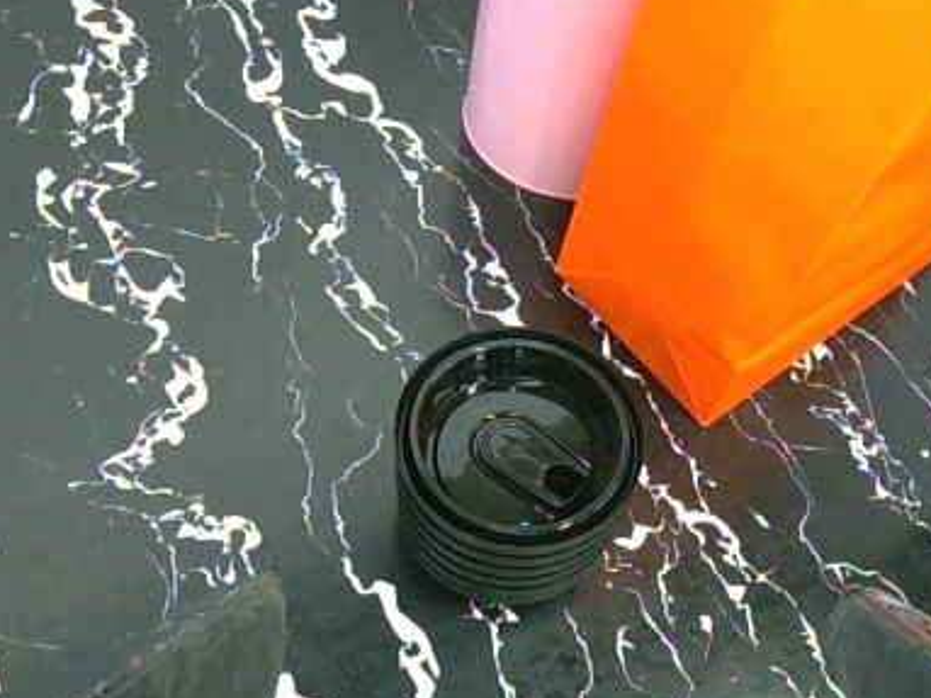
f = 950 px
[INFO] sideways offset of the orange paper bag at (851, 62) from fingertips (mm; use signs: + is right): 84
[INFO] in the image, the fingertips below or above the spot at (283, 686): above
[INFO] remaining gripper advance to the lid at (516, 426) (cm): 16
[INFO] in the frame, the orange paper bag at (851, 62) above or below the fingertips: above
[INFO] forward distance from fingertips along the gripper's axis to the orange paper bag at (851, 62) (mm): 203
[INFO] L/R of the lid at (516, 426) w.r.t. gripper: left
